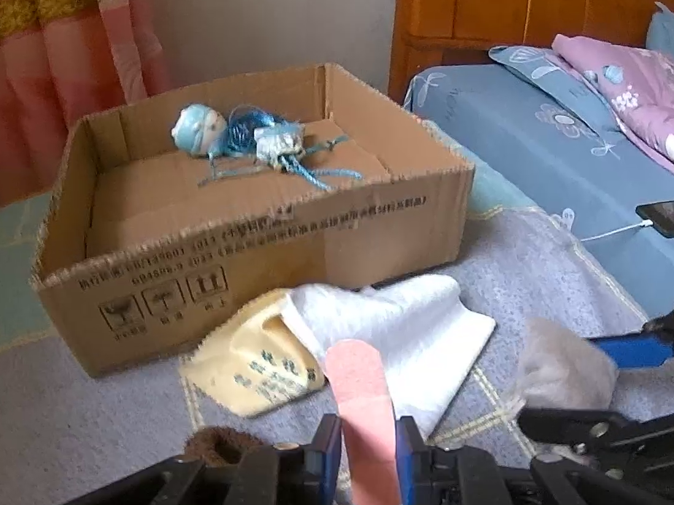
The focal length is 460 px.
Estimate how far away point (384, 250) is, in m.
0.265
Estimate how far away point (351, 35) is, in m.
1.038
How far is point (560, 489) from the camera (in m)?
0.078
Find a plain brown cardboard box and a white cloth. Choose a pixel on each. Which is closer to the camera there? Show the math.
Plain brown cardboard box: at (145, 261), depth: about 19.5 cm
White cloth: at (427, 338), depth: about 25.6 cm
Compare the depths: 19.5 < 25.6
Answer: plain brown cardboard box
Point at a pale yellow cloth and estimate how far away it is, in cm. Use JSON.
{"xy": [250, 363], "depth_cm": 23.6}
